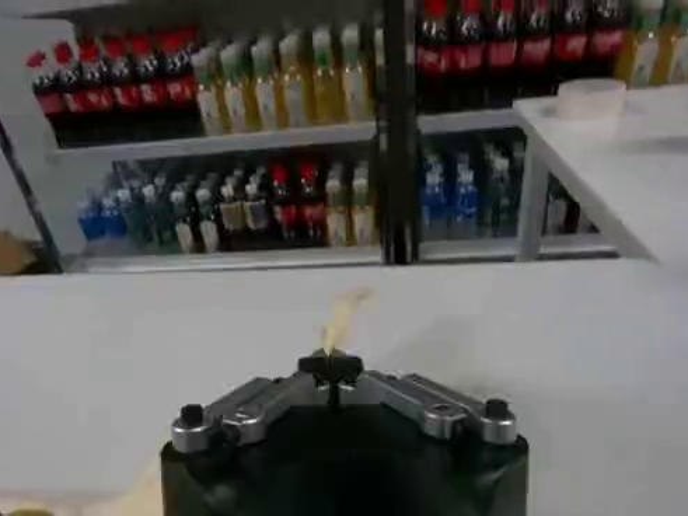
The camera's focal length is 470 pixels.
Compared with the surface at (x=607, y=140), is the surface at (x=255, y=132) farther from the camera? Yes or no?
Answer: Yes
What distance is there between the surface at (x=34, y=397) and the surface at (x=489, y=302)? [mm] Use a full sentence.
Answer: The segment joining the surface at (x=34, y=397) and the surface at (x=489, y=302) has a length of 355 mm.
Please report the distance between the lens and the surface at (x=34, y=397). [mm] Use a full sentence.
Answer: The surface at (x=34, y=397) is at a depth of 324 mm.
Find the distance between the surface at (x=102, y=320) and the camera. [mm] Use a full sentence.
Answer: The estimated depth of the surface at (x=102, y=320) from the camera is 401 mm.
